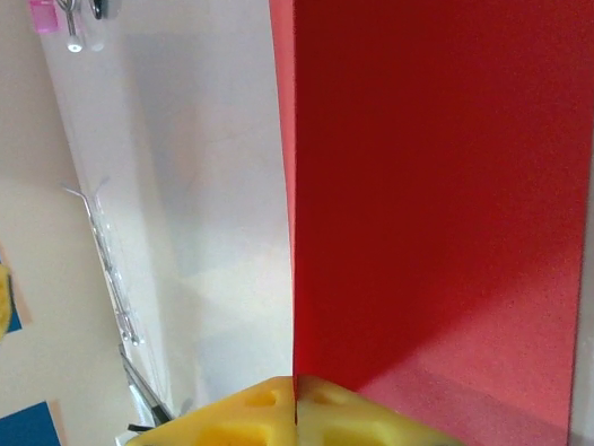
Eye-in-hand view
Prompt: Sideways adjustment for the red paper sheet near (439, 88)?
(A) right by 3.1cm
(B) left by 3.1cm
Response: (A)

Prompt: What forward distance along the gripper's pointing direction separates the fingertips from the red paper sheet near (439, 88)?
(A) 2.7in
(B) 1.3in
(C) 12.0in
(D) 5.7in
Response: (B)

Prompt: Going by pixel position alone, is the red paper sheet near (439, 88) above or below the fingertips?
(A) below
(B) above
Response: (B)

